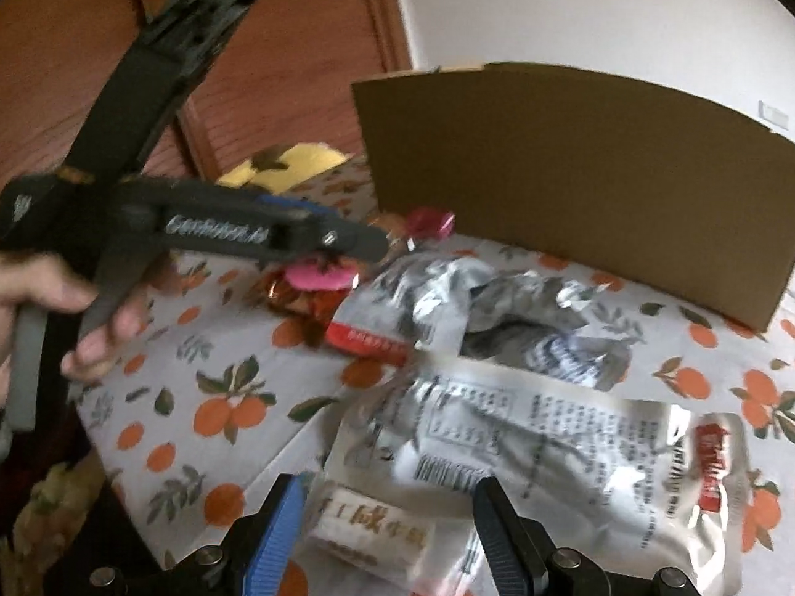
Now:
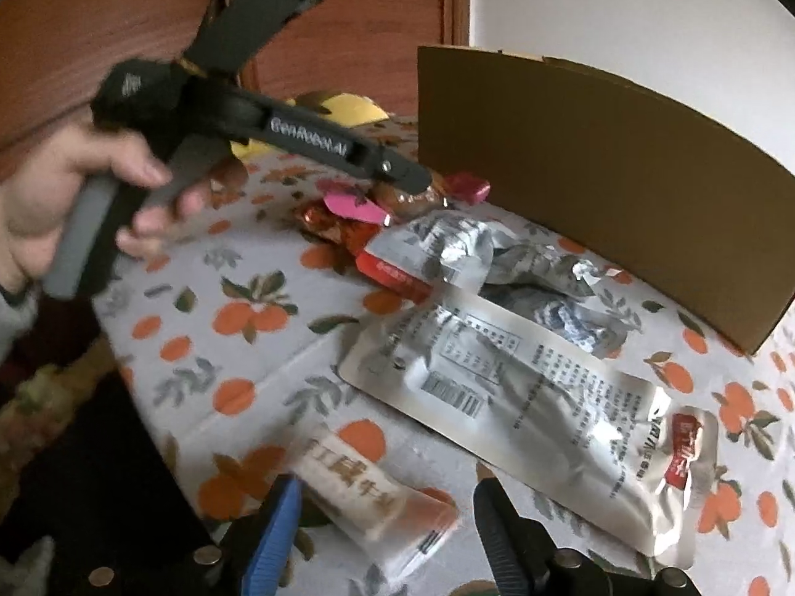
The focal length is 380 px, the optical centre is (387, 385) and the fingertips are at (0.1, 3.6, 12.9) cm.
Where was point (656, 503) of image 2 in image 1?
[692, 536]
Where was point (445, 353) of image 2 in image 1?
[432, 432]
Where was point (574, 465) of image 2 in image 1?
[597, 525]
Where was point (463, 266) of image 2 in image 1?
[440, 317]
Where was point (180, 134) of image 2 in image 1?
[100, 241]
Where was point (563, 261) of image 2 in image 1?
[547, 288]
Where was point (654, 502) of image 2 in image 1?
[690, 535]
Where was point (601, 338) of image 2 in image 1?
[603, 366]
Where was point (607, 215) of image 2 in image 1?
[586, 219]
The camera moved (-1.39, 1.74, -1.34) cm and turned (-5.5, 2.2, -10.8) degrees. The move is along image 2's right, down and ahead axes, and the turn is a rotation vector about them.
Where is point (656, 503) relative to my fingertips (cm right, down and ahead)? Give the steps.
In image 1: (692, 536)
Lens distortion: too large to triangulate
Estimated depth ≈ 11.4 cm
Right of the camera ≈ 10.4 cm
Down from the camera ≈ 4.5 cm
Offset = (right, down, depth) − fingertips = (10.4, 4.5, 11.4) − (0.1, 3.6, 12.9) = (10.3, 0.9, -1.5) cm
Between the fingers? no
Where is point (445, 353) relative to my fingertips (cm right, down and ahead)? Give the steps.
In image 1: (432, 432)
Lens distortion: small
Corrected for the turn = (432, 432) rotated by (5.5, -2.2, 10.8) degrees = (411, 402)
Shift in y = 402 − 353 = 49 px
Pixels from centre = 402 − 385 = 17 px
Depth = (focal length × move down − pixels from centre × move ahead) / shift = (380 × 1.74 − 17 × (-1.34)) / 49 = (661.2 − (-22.78)) / 49 = 683.98 / 49 = 14.0 cm
Right of the camera = (x − centre x) × depth / focal length = (445 − 387) × 14.0 / 380 = 2.1 cm
Down from the camera = (y − centre y) × depth / focal length = (353 − 385) × 14.0 / 380 = -1.2 cm
Offset = (right, down, depth) − fingertips = (2.1, -1.2, 14.0) − (0.1, 3.6, 12.9) = (2.0, -4.8, 1.1) cm
Between the fingers? no
